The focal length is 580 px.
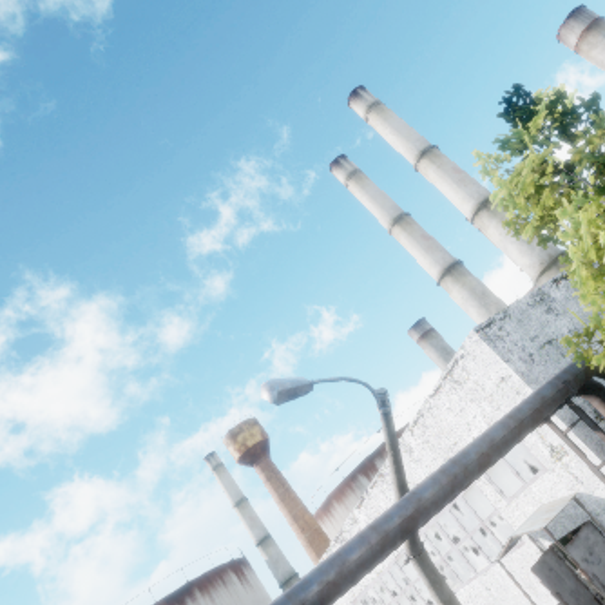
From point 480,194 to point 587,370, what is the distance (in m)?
27.8

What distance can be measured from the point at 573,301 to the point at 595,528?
22.0 feet

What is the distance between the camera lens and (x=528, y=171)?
37.2 feet

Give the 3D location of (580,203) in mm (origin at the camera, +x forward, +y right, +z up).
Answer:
(11264, 5713, 2041)

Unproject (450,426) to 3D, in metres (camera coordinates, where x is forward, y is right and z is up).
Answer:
(19.43, 5.06, -4.08)

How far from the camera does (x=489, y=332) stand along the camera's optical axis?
1679 cm

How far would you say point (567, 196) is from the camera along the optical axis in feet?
38.8

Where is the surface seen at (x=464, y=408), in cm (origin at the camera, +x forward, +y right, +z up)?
(1843, 528, -331)

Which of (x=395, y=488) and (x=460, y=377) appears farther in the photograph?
(x=460, y=377)

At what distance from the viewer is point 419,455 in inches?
852

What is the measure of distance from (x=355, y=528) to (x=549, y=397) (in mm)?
18177

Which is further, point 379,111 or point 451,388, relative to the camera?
point 379,111

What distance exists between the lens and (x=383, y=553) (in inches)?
412

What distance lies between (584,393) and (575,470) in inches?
92.8

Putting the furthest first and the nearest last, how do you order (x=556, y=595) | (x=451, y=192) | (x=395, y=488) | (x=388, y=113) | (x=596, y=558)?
(x=388, y=113) > (x=451, y=192) > (x=556, y=595) > (x=596, y=558) > (x=395, y=488)

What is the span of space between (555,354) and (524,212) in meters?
6.50

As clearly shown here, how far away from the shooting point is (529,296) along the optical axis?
18.0 meters

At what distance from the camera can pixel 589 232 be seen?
1137cm

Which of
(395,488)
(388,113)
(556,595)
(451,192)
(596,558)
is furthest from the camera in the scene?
(388,113)

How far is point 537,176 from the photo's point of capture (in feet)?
41.1

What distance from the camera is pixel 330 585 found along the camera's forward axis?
991 cm

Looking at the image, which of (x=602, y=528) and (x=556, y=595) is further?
(x=556, y=595)

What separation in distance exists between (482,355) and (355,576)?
854 centimetres
